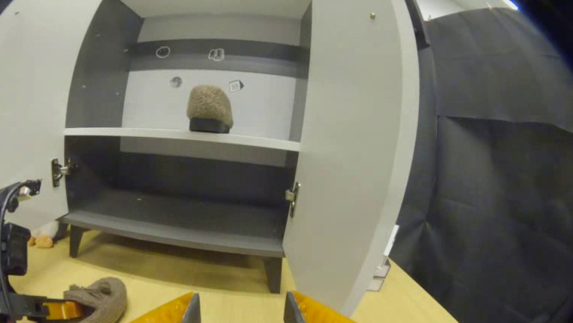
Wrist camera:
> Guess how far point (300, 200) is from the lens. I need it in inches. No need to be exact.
About 14 in from the camera.
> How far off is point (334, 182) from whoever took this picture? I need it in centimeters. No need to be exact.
Approximately 24 cm.
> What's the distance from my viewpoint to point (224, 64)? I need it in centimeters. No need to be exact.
61 cm, roughly.
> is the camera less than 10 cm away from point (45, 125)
No
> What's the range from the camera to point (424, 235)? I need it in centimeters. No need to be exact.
Approximately 99 cm.
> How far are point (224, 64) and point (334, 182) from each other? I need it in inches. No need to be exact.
Looks like 21 in.
